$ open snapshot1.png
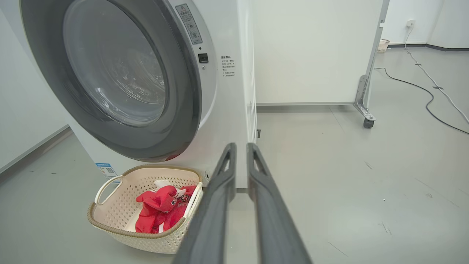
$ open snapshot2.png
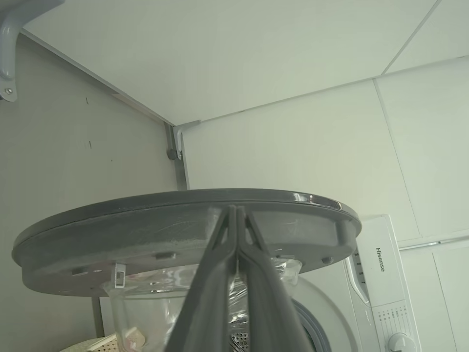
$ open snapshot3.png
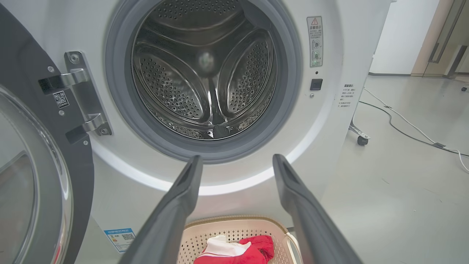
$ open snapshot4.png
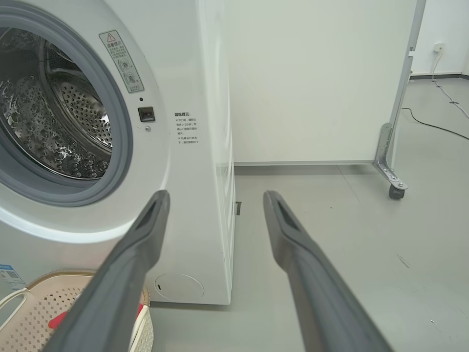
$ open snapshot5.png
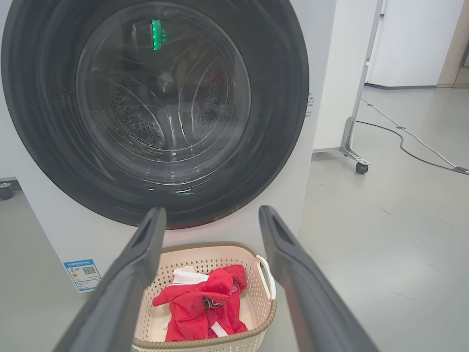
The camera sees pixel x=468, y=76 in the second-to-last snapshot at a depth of 258cm.
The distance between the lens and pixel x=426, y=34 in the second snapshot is 85cm.
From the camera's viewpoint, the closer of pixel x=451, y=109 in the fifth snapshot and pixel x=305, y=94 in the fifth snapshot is pixel x=305, y=94 in the fifth snapshot.
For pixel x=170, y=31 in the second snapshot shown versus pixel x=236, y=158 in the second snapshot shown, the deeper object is pixel x=236, y=158 in the second snapshot shown.
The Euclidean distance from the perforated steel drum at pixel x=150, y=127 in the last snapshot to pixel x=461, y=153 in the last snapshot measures 172cm.
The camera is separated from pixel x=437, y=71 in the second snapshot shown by 108cm.
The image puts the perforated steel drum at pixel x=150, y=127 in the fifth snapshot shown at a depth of 46cm.
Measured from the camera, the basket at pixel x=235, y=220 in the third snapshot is 43cm away.
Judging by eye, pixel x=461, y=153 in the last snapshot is 143cm from the camera.
